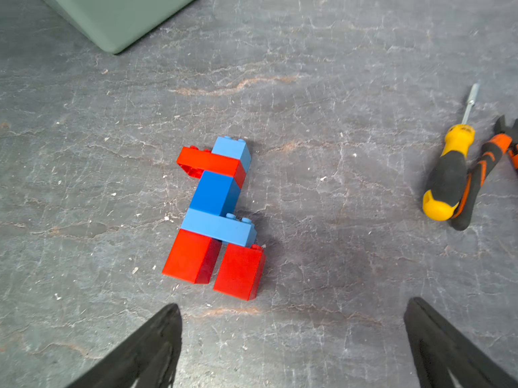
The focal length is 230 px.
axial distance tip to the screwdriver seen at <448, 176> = 6 in.
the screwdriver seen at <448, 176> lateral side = Right.
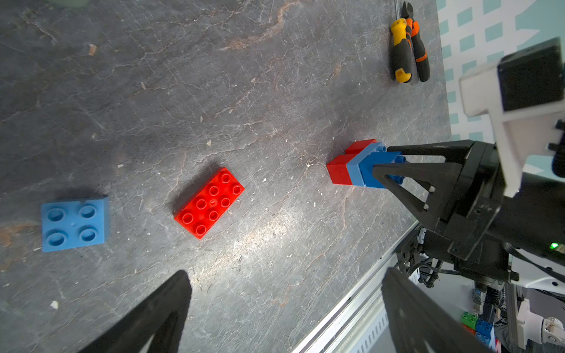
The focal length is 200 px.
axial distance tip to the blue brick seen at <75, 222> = 2 in.
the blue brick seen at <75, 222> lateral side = Left.
